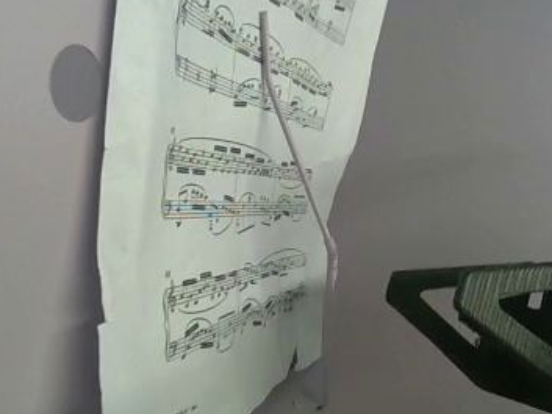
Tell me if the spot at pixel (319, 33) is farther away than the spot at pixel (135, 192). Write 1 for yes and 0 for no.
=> 1
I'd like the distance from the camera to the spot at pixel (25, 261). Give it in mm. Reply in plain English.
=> It's 153 mm away.
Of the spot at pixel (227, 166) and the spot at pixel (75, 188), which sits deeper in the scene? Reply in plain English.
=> The spot at pixel (227, 166), by depth.
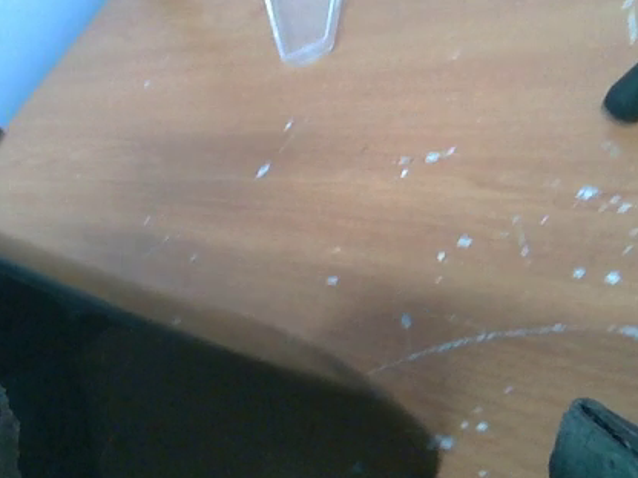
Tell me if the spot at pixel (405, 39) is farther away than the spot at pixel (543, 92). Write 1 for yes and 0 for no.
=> 1
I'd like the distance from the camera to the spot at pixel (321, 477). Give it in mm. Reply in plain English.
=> It's 185 mm away.
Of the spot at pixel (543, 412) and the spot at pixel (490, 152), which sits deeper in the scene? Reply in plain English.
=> The spot at pixel (490, 152), by depth.
